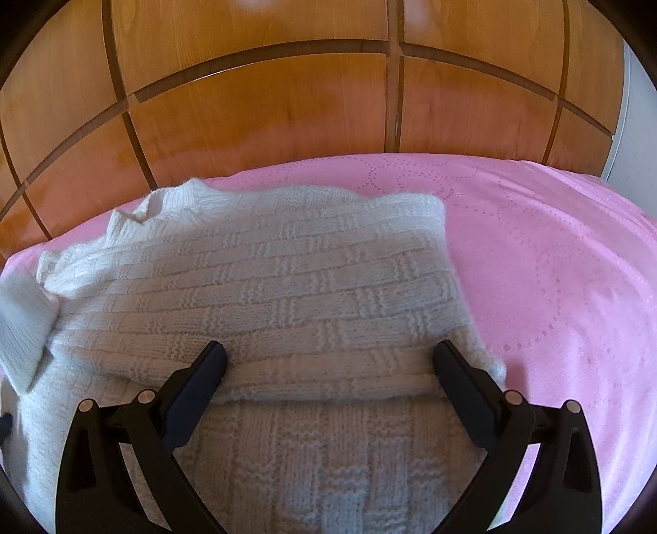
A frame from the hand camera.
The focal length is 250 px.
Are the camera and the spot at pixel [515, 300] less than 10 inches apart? Yes
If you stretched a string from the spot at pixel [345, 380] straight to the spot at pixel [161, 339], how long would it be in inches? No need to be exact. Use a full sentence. distance from the spot at pixel [345, 380] to the spot at pixel [161, 339] is roughly 4 inches
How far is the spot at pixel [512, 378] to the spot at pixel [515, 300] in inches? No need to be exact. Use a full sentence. As the crow flies, the spot at pixel [512, 378] to the spot at pixel [515, 300] is 2 inches.
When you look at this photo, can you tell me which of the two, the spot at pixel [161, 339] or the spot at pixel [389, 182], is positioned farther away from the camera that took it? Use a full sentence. In terms of distance to the camera, between the spot at pixel [161, 339] and the spot at pixel [389, 182] the larger belongs to the spot at pixel [389, 182].
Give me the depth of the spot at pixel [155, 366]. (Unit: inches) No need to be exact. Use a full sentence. Judging by eye, the spot at pixel [155, 366] is 4 inches from the camera.
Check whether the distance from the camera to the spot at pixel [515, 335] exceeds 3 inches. Yes
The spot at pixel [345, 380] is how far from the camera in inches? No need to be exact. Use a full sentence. The estimated depth of the spot at pixel [345, 380] from the camera is 4 inches.
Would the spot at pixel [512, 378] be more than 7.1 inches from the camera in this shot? No
